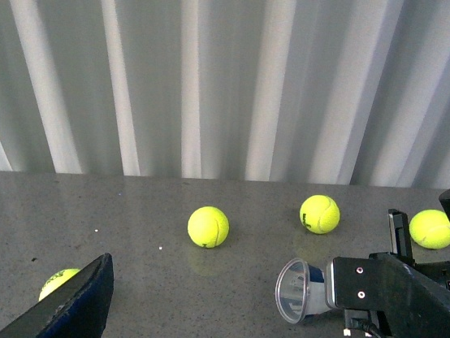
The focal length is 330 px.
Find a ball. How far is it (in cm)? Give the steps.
Position in the image: (430, 229)
Endpoints: (422, 211), (439, 248)
Apparent span = sqrt((439 - 422)**2 + (248 - 211)**2) = 41 px
Real span ~ 6.6 cm
Distance = focal length * real span / apparent span = 330 * 6.6 / 41 = 53.1 cm
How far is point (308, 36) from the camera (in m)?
0.597
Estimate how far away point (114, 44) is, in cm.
58.7
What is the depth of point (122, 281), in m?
0.467
